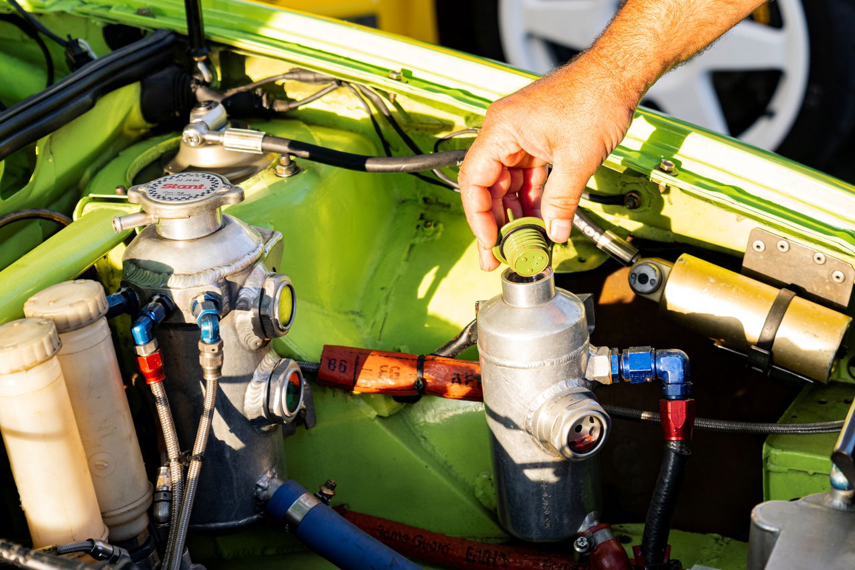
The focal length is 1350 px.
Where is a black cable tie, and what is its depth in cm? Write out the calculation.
Position in the image: (769, 332)
Endpoints: (755, 369), (787, 289)
Apparent span = sqrt((787 - 755)^2 + (369 - 289)^2) = 86 px
True span: about 6.3 cm
Depth = focal length * true span / apparent span = 1350 * 6.3 / 86 = 98.9 cm
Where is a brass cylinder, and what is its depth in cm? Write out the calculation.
Position in the image: (748, 313)
Endpoints: (666, 282), (837, 349)
Apparent span = sqrt((837 - 666)^2 + (349 - 282)^2) = 184 px
True span: about 13.5 cm
Depth = focal length * true span / apparent span = 1350 * 13.5 / 184 = 99.0 cm
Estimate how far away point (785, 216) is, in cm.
97.1
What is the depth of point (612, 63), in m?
0.95
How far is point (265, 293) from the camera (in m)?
0.88
